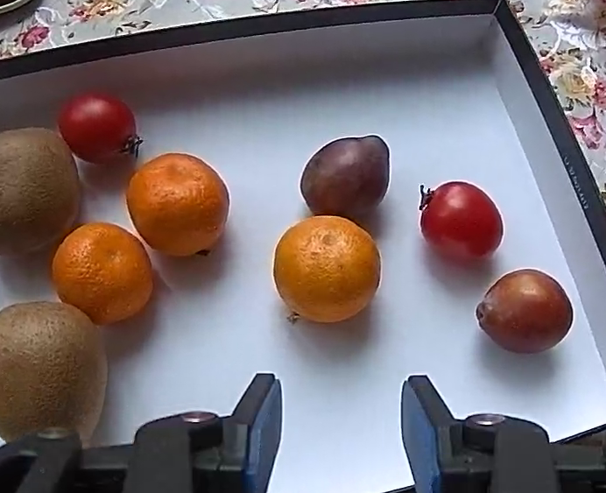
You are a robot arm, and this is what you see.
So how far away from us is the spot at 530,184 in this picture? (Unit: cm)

31.7 cm

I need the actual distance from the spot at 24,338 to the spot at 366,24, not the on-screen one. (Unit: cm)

21.7 cm

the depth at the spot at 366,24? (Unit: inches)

12.4 in

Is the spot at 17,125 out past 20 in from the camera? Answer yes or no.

no

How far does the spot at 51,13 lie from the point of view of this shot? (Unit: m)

0.344 m

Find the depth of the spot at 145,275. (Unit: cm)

26.1 cm

